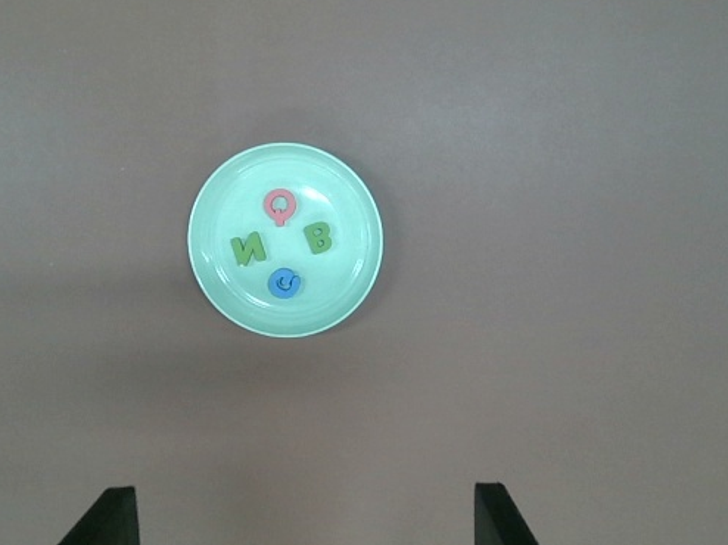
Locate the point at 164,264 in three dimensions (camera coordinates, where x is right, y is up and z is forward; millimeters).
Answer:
(-214, 9, 604)

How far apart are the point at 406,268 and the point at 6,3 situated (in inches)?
19.24

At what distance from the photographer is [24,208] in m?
0.595

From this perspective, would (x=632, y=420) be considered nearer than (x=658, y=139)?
No

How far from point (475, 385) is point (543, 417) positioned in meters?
0.085

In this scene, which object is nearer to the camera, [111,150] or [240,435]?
[111,150]

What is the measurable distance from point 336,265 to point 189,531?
35.7 centimetres

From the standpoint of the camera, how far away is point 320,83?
580 millimetres

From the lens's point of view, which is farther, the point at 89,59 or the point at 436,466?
the point at 436,466

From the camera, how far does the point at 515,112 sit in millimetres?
586

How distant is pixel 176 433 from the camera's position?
2.069 feet

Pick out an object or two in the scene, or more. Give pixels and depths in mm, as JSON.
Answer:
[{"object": "green plate", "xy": [217, 214], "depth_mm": 589}]

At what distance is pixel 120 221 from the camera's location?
0.597 meters

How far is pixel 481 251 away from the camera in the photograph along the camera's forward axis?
60.5 cm

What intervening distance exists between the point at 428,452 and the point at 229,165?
378 millimetres

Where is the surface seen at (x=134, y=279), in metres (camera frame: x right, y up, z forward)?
(-0.248, -0.007, 0.606)

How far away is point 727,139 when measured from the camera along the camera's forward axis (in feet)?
1.940

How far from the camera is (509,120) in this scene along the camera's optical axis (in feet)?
1.926
